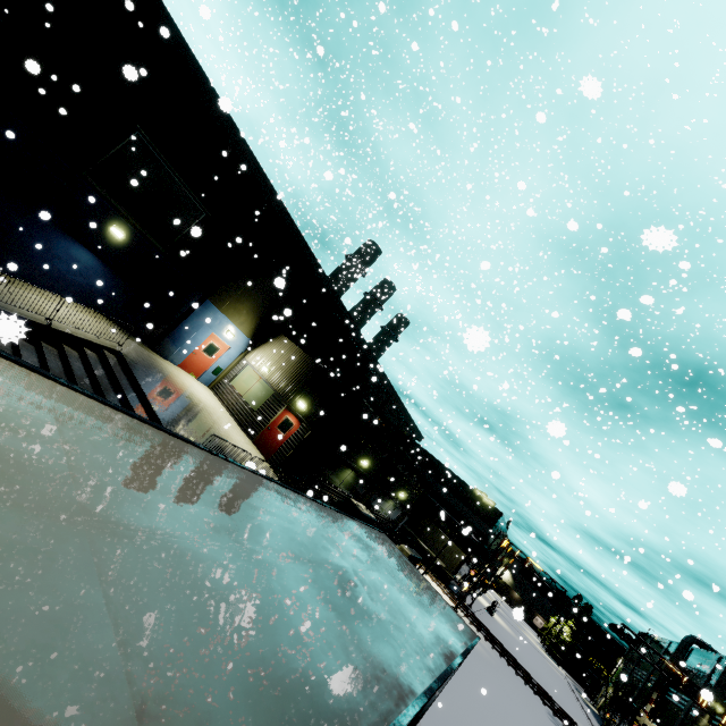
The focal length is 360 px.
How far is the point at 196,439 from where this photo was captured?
11.8 metres

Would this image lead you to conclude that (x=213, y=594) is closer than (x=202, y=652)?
No

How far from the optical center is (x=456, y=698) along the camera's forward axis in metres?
16.1

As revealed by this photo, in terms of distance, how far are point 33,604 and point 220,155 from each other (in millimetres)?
17936

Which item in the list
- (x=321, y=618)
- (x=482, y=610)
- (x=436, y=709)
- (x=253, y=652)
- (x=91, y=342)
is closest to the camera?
(x=253, y=652)

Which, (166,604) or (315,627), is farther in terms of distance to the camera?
(315,627)

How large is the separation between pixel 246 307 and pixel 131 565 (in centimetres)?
1906

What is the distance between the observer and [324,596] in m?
3.01

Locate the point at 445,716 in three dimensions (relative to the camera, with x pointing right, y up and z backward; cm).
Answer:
(309, -1329, -1366)

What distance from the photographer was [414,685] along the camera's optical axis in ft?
9.61

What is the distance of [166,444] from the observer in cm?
303

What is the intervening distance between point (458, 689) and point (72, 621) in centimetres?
2247

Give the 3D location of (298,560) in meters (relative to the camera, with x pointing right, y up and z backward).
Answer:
(-0.56, -1.74, -3.19)

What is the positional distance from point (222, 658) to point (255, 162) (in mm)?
17587

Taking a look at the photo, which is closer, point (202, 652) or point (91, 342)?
point (202, 652)

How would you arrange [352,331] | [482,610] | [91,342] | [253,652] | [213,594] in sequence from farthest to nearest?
[482,610], [352,331], [91,342], [213,594], [253,652]

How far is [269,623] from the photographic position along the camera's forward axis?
2.10 meters

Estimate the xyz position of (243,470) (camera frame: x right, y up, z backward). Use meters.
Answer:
(-1.35, -1.21, -4.08)

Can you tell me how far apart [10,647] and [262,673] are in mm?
1093

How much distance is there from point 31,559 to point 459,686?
2306 centimetres

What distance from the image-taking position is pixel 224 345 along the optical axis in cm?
1989

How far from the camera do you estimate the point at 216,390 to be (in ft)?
66.2

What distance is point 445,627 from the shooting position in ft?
17.8
